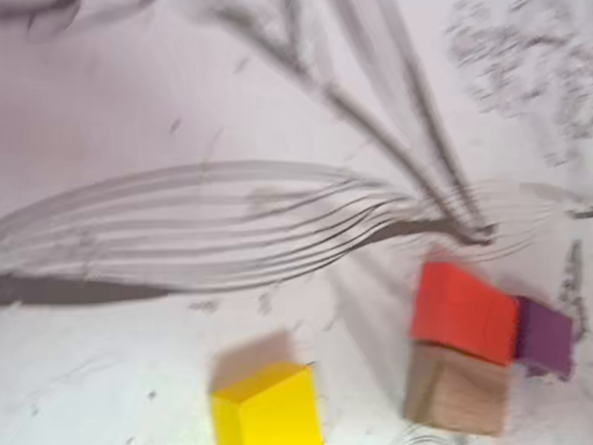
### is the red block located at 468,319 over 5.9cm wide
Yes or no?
no

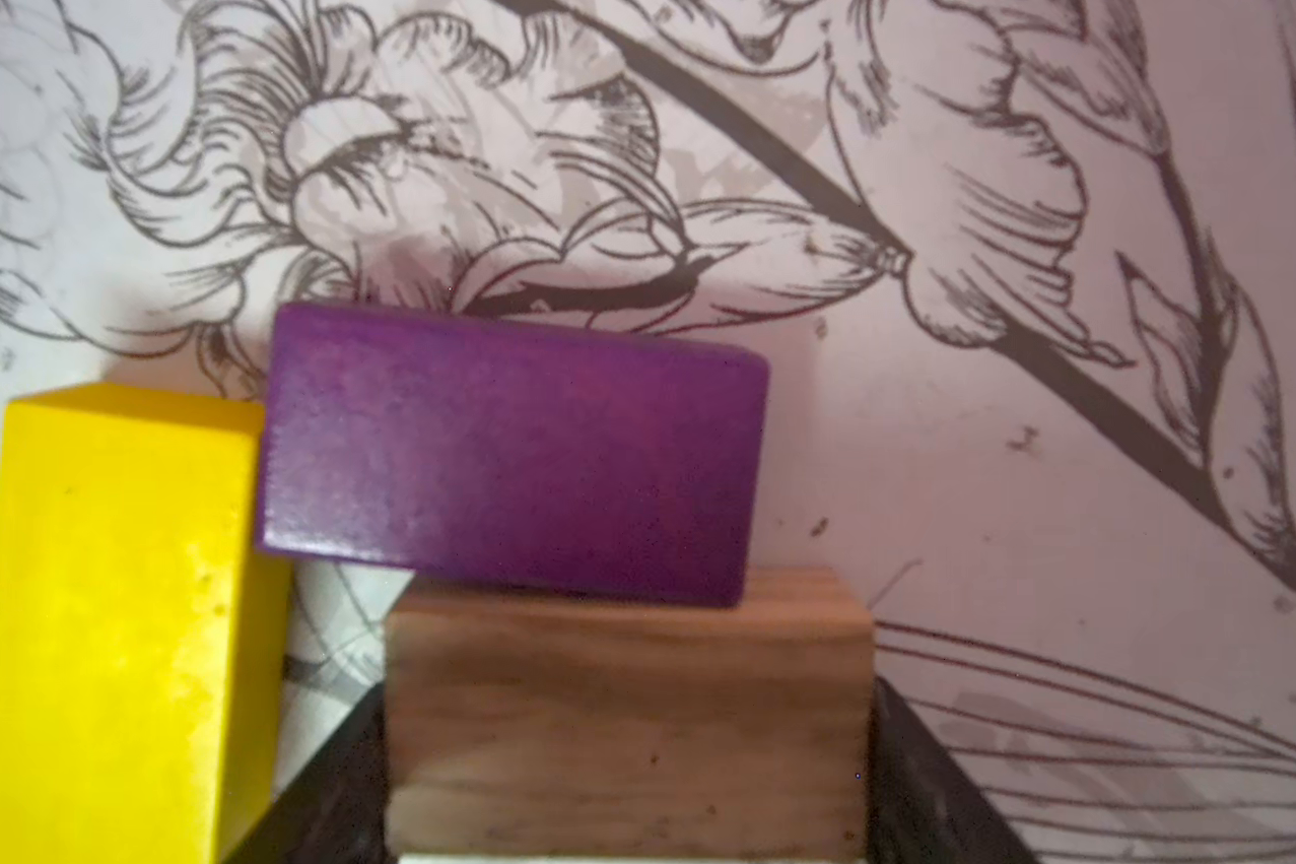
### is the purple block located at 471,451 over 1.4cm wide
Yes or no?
yes

